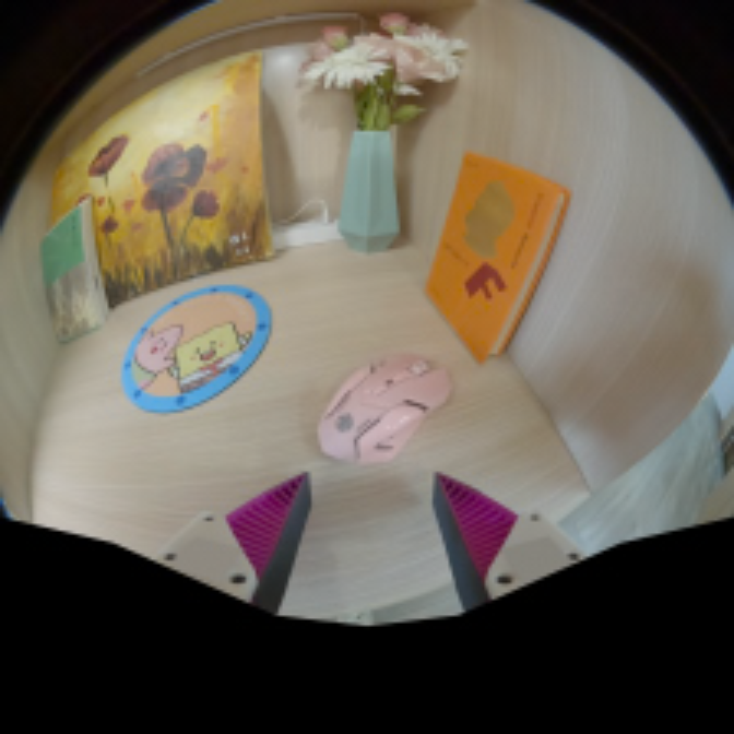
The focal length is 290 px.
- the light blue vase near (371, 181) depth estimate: 33.4cm
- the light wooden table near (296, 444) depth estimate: 21.9cm
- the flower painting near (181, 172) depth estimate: 27.6cm
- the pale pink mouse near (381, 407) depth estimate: 20.1cm
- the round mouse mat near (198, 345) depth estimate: 28.8cm
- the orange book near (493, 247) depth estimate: 22.6cm
